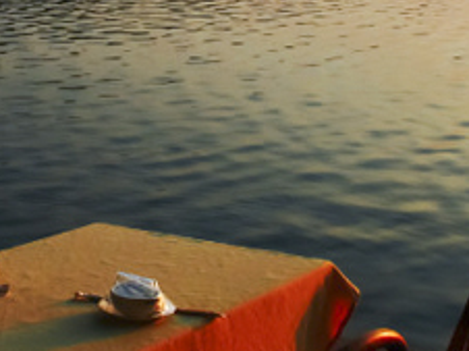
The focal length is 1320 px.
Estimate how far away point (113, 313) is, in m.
3.547
